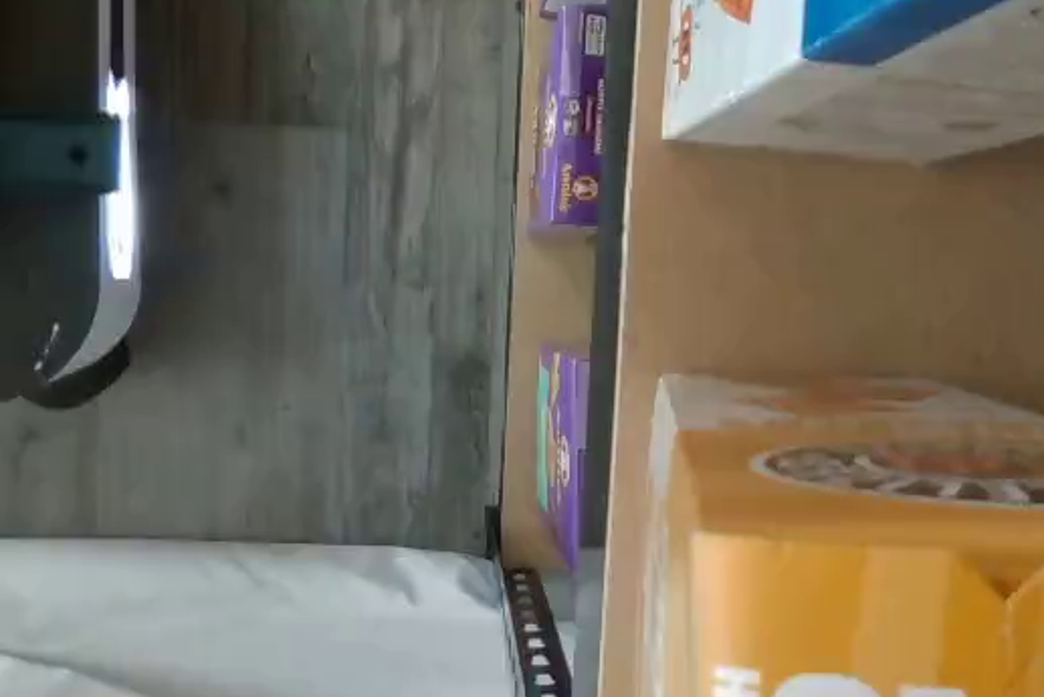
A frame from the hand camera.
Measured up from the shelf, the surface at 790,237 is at 0 mm.
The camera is 322 mm above the shelf.
